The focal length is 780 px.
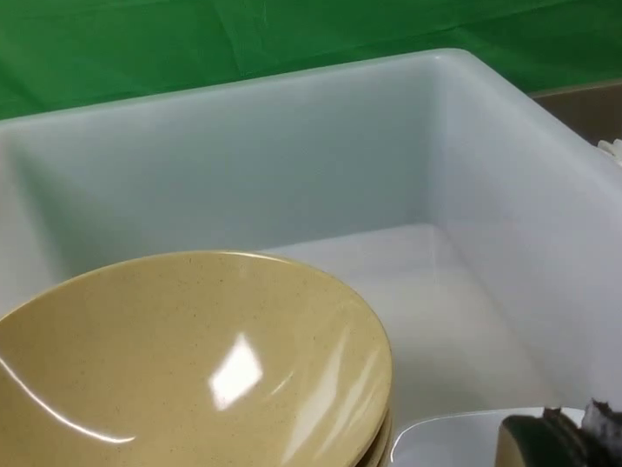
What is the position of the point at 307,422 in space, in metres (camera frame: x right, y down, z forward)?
(-0.002, 0.096, 0.396)

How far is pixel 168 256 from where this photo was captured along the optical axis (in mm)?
460

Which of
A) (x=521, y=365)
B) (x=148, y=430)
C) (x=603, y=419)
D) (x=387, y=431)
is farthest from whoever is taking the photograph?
(x=521, y=365)

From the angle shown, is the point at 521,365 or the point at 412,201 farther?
the point at 412,201

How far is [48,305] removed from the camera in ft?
1.44

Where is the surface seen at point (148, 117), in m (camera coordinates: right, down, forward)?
(-0.131, -0.093, 0.630)

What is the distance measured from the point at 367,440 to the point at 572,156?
0.753 feet

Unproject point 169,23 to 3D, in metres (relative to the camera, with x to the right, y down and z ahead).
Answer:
(-0.120, -0.177, 0.670)

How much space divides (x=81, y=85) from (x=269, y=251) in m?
0.22

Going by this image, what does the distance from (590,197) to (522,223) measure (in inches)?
3.60

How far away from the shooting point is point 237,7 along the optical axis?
666mm

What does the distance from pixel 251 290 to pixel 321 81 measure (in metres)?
0.25

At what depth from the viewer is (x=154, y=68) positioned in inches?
26.98

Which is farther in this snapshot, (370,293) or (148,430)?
(370,293)

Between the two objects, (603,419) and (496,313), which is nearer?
(603,419)

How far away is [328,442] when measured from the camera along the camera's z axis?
0.37 meters

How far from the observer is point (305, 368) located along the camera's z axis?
1.365 feet

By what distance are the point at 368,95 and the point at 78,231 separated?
0.27m

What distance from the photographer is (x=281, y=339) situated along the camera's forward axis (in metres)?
0.43

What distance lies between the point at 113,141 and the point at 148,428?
0.28 meters

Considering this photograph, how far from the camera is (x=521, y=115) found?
523 mm

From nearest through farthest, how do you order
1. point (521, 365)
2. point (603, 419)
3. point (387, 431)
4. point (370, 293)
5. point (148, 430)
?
point (603, 419) → point (387, 431) → point (148, 430) → point (521, 365) → point (370, 293)

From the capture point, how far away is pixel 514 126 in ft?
1.72
